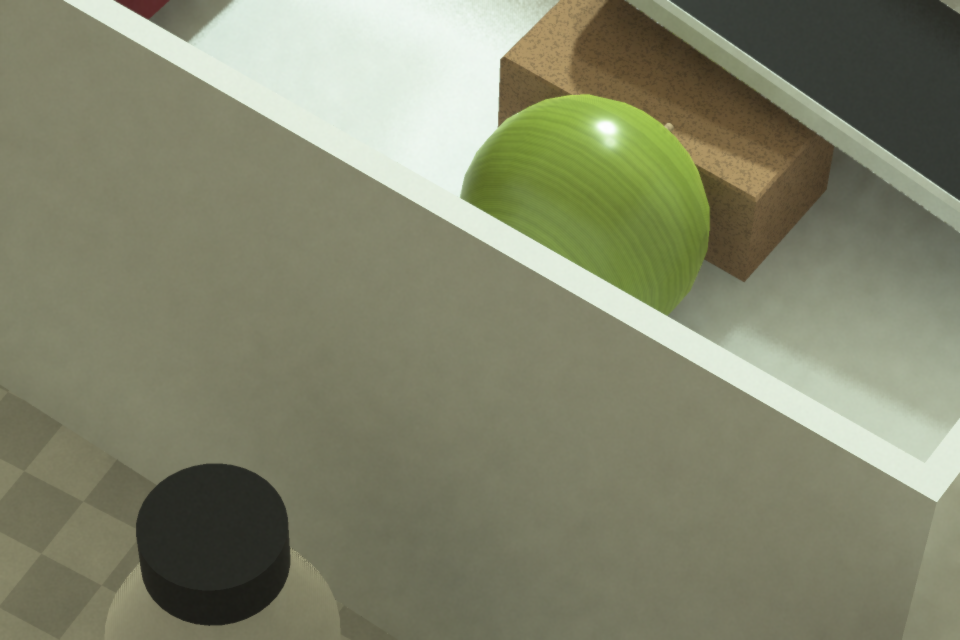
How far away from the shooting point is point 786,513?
0.564 m

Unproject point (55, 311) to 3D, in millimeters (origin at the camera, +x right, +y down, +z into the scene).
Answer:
(-103, -2, 703)

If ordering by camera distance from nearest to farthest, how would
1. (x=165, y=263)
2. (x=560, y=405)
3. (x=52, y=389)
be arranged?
(x=560, y=405)
(x=165, y=263)
(x=52, y=389)

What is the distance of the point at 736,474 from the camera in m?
0.565

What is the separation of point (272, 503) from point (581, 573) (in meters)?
0.085

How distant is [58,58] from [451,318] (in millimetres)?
105

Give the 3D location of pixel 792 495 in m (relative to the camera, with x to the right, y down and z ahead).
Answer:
(0.060, 0.034, 0.558)

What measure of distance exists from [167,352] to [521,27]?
193 mm

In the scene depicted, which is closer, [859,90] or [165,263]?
[165,263]

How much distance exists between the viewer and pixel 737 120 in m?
0.762

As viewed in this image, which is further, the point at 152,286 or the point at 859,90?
the point at 859,90

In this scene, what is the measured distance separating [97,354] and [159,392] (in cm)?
2.0

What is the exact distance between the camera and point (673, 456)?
22.64 inches

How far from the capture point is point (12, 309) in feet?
2.355

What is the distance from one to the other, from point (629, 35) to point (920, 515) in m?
0.272

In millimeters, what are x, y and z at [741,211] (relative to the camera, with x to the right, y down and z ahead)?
(68, -28, 753)

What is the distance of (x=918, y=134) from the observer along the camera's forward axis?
0.754 meters

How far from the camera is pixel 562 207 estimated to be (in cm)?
70.8

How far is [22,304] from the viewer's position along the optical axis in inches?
28.04

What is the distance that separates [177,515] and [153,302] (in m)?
0.105

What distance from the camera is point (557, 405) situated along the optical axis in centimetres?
58.9

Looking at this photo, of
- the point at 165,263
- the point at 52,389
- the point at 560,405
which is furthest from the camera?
the point at 52,389
